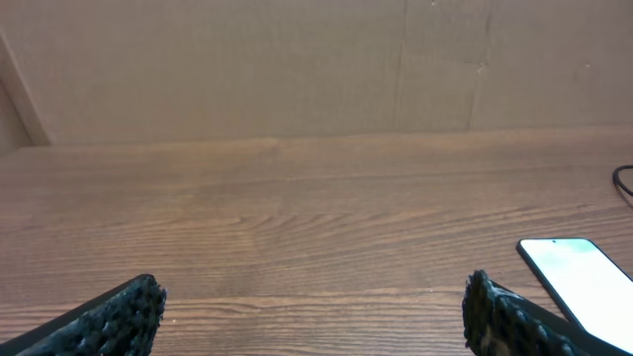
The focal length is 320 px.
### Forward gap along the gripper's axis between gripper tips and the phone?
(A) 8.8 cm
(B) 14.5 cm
B

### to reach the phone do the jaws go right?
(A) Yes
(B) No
A

